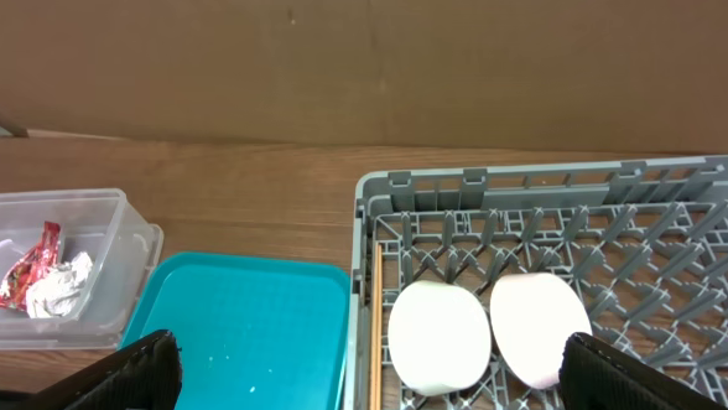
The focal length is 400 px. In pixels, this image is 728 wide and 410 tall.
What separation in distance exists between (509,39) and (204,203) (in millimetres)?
517

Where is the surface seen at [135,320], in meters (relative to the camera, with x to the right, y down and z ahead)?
(-0.311, 0.157, 0.547)

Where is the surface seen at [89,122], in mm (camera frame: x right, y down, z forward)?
(-524, -159, 768)

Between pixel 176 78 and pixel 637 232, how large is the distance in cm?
70.4

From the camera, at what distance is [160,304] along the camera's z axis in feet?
1.868

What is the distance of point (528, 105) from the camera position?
1.869ft

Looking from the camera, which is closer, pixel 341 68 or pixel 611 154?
pixel 341 68

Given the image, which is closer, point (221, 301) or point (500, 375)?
point (500, 375)

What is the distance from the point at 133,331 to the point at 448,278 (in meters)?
0.429

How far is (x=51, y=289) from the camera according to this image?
549mm

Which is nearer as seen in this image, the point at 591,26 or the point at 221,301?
the point at 591,26

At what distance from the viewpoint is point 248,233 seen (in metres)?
0.621

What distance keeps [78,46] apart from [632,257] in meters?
0.836

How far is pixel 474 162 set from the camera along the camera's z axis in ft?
2.113

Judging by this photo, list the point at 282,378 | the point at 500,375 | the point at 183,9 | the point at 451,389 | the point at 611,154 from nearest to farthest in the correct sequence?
the point at 451,389 < the point at 500,375 < the point at 282,378 < the point at 183,9 < the point at 611,154

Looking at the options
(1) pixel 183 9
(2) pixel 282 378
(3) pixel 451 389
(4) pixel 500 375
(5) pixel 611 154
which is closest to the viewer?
(3) pixel 451 389

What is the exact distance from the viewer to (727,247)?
48.1cm

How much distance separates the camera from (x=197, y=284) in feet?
1.899

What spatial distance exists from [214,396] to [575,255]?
19.37 inches

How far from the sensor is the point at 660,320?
1.534ft

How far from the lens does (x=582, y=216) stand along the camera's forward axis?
0.511 meters

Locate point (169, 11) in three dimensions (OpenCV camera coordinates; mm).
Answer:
(-258, -256, 532)

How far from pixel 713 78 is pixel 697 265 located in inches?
9.12
